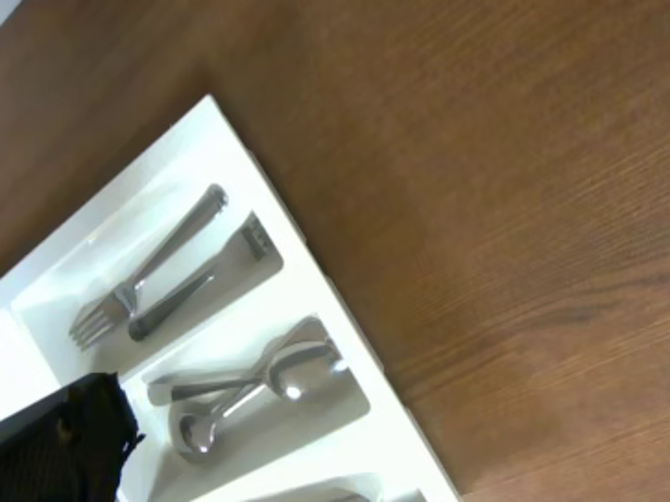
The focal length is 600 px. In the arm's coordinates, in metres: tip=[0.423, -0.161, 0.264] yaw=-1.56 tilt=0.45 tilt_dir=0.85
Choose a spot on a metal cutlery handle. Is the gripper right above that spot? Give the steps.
Metal cutlery handle: at (211, 203)
Spot straight below the gripper: (571, 189)
Gap right in the picture ≈ -0.248 m
Gap up in the picture ≈ -0.023 m
Picture right, in the arm's axes = (cos(yaw), sin(yaw)) = (cos(-1.56), sin(-1.56)) = (0.011, -1.000)
Picture up, in the arm's axes = (-sin(yaw), cos(yaw)) = (1.000, 0.011)
Move = gap right · picture right + gap up · picture up = -0.248 · (0.011, -1.000) + (-0.023) · (1.000, 0.011) = (-0.026, 0.248) m
New position = tip + move = (0.423, -0.161) + (-0.026, 0.248) = (0.397, 0.087) m
Distance to move = √((-0.026)² + 0.248²) = 0.249 m
Lined up (within 0.02 m)? 0.249 ≥ 0.02, so no
